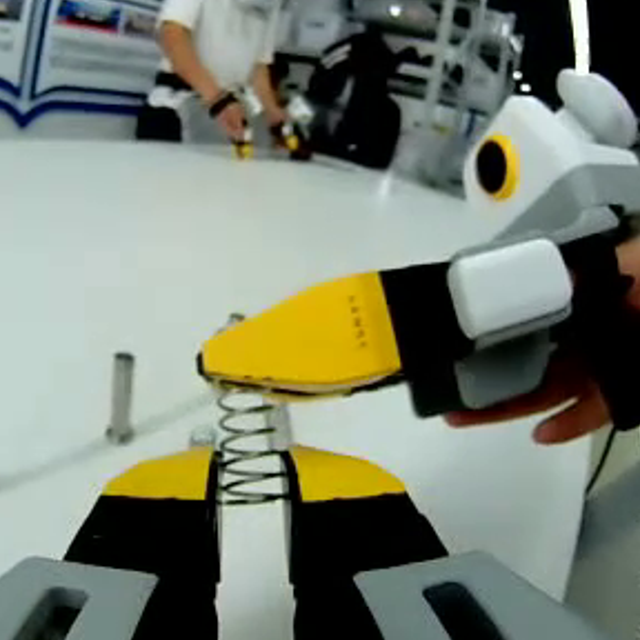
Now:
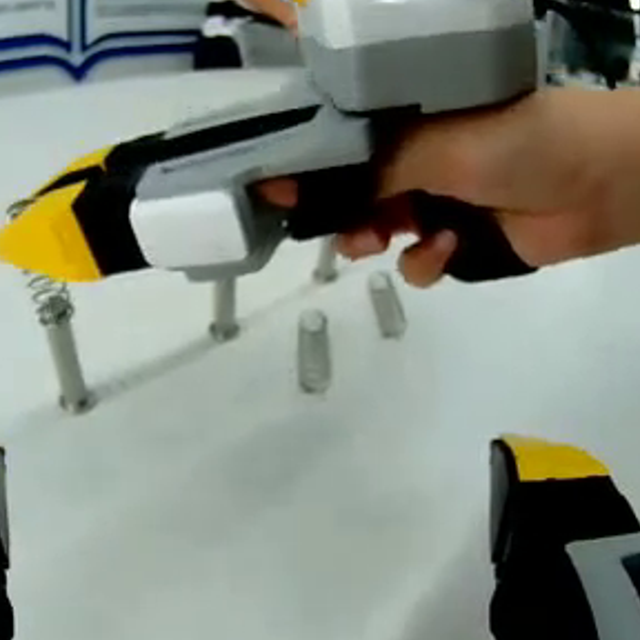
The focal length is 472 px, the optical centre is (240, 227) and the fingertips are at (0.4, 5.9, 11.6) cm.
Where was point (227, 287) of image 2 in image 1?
[126, 390]
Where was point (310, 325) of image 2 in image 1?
[200, 438]
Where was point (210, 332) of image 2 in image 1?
[106, 434]
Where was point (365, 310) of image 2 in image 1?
[256, 426]
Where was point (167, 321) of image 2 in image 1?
[64, 420]
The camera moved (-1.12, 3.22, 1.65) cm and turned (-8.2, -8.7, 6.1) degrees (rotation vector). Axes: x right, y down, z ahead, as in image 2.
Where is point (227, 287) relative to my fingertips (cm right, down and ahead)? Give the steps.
In image 1: (126, 390)
Lens distortion: too large to triangulate
Depth by eye ~ 24.2 cm
Right of the camera = (x - centre x) * depth / focal length = (227 - 240) * 24.2 / 472 = -0.7 cm
Down from the camera = (y - centre y) * depth / focal length = (287 - 227) * 24.2 / 472 = 3.1 cm
From the fingertips = (right, down, depth) - fingertips = (-0.7, 3.1, 24.2) - (0.4, 5.9, 11.6) = (-1.1, -2.8, 12.6) cm
Between the fingers? no
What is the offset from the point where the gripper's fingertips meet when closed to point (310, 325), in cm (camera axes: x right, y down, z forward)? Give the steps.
In image 1: (200, 438)
Lens distortion: too large to triangulate
Depth by eye ~ 25.0 cm
Right of the camera = (x - centre x) * depth / focal length = (310 - 240) * 25.0 / 472 = 3.7 cm
Down from the camera = (y - centre y) * depth / focal length = (325 - 227) * 25.0 / 472 = 5.2 cm
From the fingertips = (right, down, depth) - fingertips = (3.7, 5.2, 25.0) - (0.4, 5.9, 11.6) = (3.3, -0.7, 13.4) cm
Between the fingers? no
